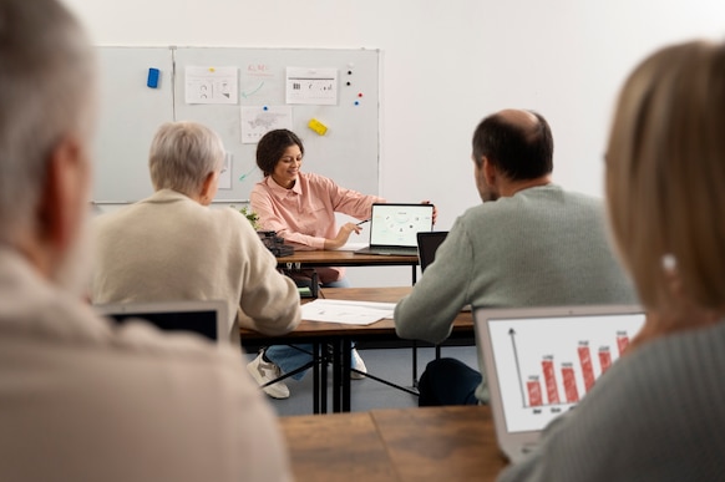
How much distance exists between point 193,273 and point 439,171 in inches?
137

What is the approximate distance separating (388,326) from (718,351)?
1754mm

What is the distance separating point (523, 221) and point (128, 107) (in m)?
3.82

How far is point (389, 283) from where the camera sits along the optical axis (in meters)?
5.45

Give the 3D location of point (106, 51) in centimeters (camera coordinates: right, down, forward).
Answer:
(-168, -125, 504)

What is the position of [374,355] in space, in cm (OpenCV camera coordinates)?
(8, 75, 505)

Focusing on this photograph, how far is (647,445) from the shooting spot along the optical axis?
30.8 inches

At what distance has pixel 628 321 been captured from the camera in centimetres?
149

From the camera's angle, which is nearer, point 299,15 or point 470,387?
point 470,387

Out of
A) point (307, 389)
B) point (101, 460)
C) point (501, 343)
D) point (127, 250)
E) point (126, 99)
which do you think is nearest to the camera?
point (101, 460)

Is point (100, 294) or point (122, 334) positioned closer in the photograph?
point (122, 334)

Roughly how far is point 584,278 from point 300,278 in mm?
2295

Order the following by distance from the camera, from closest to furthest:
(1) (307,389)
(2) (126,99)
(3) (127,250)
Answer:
(3) (127,250) < (1) (307,389) < (2) (126,99)

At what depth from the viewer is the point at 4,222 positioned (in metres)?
0.57

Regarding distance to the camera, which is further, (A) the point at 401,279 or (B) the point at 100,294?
(A) the point at 401,279

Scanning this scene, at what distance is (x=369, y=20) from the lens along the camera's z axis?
206 inches

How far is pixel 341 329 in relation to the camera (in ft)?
8.16

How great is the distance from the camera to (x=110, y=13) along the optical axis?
5.02 metres

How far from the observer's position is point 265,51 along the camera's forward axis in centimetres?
515

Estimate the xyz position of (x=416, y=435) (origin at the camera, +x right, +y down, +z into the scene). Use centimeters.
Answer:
(10, 37, 147)

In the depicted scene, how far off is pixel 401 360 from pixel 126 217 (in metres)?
3.08

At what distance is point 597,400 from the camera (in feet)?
2.70

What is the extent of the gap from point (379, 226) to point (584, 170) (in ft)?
6.11
